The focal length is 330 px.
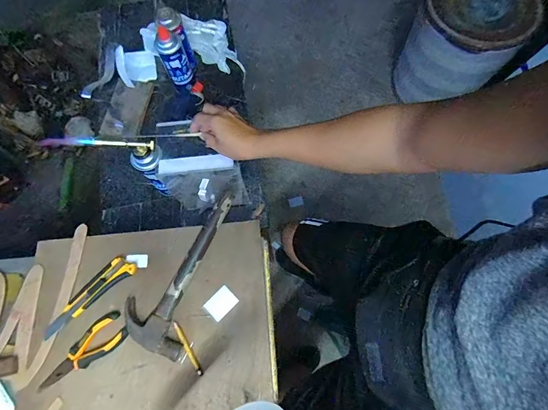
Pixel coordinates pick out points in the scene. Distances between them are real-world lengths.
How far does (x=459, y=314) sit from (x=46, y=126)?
1636 millimetres

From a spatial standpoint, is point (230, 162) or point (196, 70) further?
point (196, 70)

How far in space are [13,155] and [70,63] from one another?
1.846ft

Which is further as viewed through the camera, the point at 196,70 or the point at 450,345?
the point at 196,70

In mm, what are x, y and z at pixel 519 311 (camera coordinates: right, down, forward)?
(220, 96, 297)

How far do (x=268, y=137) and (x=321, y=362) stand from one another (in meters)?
0.932

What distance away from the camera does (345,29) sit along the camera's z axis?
1.474 meters

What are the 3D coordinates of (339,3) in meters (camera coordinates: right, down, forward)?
(0.283, -0.874, 1.420)

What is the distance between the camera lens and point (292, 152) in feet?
1.769

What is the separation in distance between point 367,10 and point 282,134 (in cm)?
112.7

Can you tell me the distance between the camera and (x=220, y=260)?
1.961ft

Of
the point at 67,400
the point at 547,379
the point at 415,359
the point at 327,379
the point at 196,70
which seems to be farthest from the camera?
the point at 196,70

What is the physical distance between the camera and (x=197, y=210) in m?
0.826

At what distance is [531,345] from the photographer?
0.298 m

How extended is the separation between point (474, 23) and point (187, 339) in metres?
1.305

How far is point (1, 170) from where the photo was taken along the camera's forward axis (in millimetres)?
1249

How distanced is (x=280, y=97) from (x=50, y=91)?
1053mm

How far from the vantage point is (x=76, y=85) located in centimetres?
157.0

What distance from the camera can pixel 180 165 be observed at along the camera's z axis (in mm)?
637

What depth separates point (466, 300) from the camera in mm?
353

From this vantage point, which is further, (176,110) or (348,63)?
(348,63)

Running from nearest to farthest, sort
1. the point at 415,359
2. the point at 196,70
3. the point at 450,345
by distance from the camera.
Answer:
the point at 450,345, the point at 415,359, the point at 196,70

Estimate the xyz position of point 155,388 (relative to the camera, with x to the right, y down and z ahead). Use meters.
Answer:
(-0.191, 0.297, 0.541)
